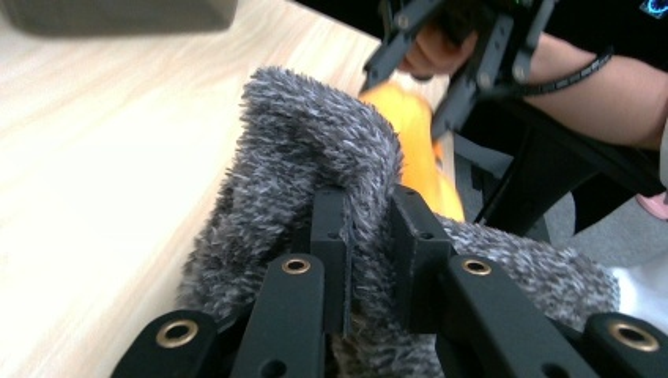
Query: The grey fur at (315, 142) nearer to the lens than pixel (608, 221)? Answer yes or no.
Result: Yes.
Query: Which of these is closer to the viewer: pixel (481, 170) or pixel (204, 200)?
Result: Pixel (204, 200).
Query: Does pixel (295, 186) lie farther from the camera than pixel (104, 270)? Answer yes or no.
Result: No.
Query: Report the depth value at pixel (602, 281). In inches, please.
Result: Roughly 3.5 in.
Query: How far apart are pixel (104, 270) and pixel (481, 170) in real space, point to point? In inches, please.
Result: Roughly 63.3 in.
Query: Range to pixel (65, 197)? In inches, please.
Result: Roughly 7.8 in.
Query: Compute the norm of the vector from pixel (204, 200) to the grey fur at (315, 142). In inches, please.
Result: Roughly 6.5 in.
